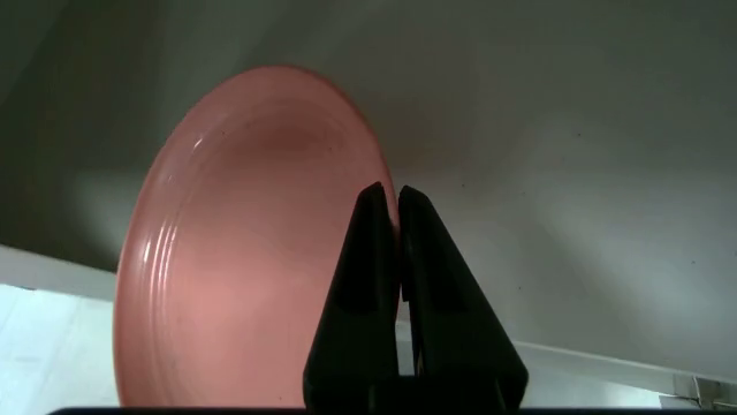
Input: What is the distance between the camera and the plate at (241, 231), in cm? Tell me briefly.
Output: The range from the camera to the plate at (241, 231) is 17.2 cm.
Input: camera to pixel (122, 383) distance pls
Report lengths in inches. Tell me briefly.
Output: From where the picture was taken, pixel (122, 383) is about 6.4 in away.
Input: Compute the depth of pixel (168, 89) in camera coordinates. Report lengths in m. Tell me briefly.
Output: Seen from the camera, pixel (168, 89) lies at a depth of 0.277 m.
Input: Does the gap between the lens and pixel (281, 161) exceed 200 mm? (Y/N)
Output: N
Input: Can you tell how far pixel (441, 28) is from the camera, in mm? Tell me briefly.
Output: Looking through the camera, pixel (441, 28) is about 206 mm away.
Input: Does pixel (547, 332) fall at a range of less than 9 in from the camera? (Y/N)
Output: Y
